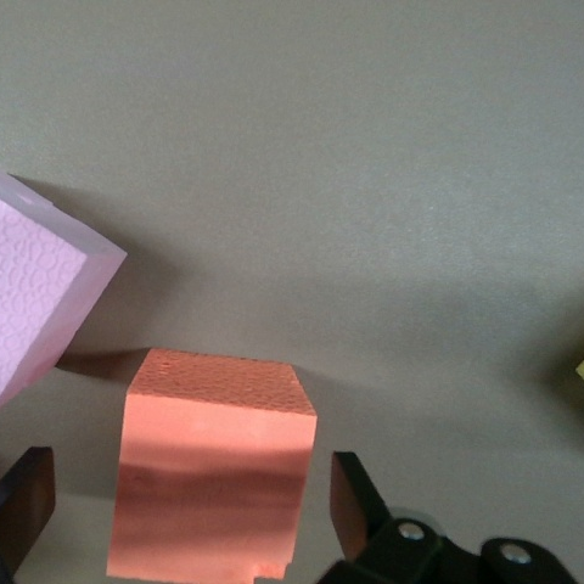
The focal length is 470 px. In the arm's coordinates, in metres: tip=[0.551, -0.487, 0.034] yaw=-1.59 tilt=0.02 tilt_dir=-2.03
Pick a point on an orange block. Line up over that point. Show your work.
Orange block: pixel (217, 432)
Spot straight below the gripper: (193, 475)
Error right in the picture ≈ 0.010 m
Error up in the picture ≈ 0.023 m
Picture right, in the arm's axes = (cos(yaw), sin(yaw)) = (cos(-1.59), sin(-1.59)) = (-0.019, -1.000)
Picture up, in the arm's axes = (-sin(yaw), cos(yaw)) = (1.000, -0.019)
Move = error right × picture right + error up × picture up = 0.010 × (-0.019, -1.000) + 0.023 × (1.000, -0.019) = (0.023, -0.010) m
Target = tip + move = (0.551, -0.487) + (0.023, -0.010) = (0.574, -0.497) m
Length of the move = √(0.023² + (-0.010)²) = 0.025 m
Lined up already (within 0.02 m)? 0.025 ≥ 0.02, so no
